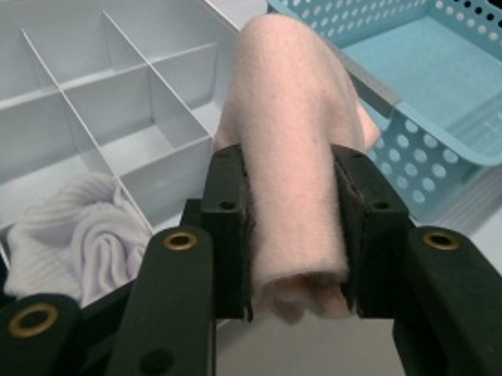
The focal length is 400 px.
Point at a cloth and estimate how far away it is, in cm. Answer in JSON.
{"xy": [79, 237], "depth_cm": 18.2}
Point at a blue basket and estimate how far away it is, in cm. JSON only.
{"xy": [468, 77], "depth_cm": 42.2}
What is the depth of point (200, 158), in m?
0.250
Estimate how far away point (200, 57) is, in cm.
30.5
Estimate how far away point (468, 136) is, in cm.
36.0
